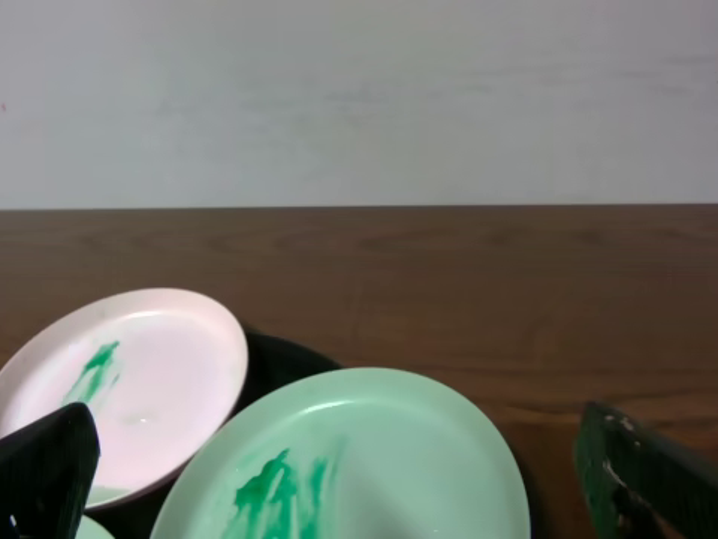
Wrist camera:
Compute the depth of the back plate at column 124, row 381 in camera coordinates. Roughly 342mm
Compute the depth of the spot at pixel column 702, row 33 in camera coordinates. Roughly 460mm
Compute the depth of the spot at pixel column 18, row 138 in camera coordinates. Roughly 663mm
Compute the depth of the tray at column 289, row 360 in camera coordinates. Roughly 380mm
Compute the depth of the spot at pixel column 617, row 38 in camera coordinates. Roughly 471mm
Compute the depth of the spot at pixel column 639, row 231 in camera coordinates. Roughly 497mm
